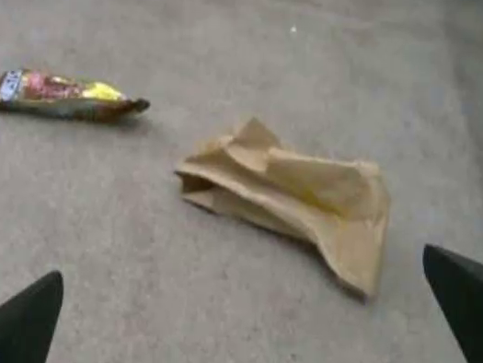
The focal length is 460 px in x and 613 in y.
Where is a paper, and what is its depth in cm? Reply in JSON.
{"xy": [329, 204], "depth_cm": 36.5}
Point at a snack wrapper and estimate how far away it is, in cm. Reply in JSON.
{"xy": [23, 90], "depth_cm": 50.9}
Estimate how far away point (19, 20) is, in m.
0.690
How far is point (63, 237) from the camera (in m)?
0.373
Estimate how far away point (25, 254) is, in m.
0.356
